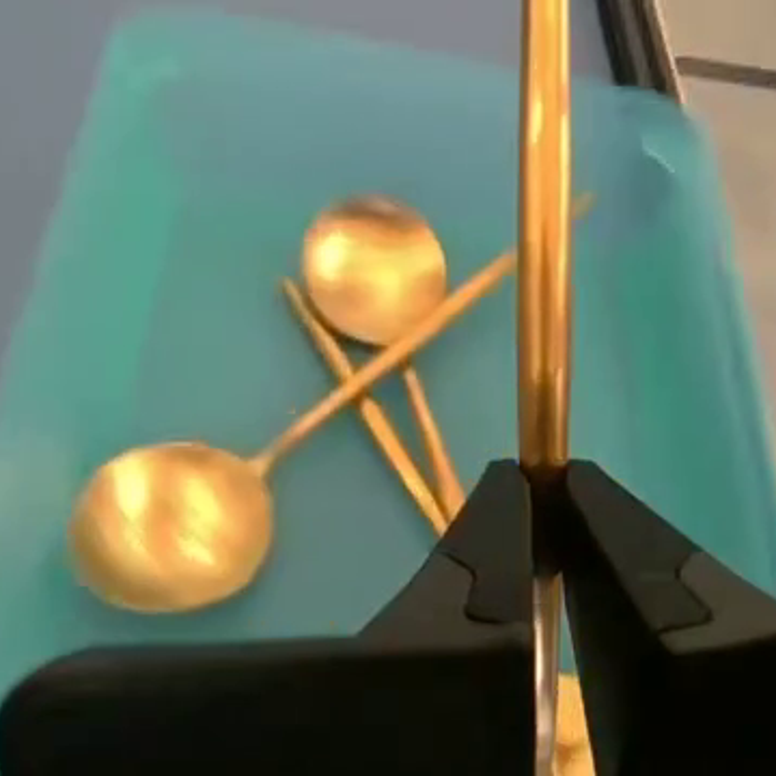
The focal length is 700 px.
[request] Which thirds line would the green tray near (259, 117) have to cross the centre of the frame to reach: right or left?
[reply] right
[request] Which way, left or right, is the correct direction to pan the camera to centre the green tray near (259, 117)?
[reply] left
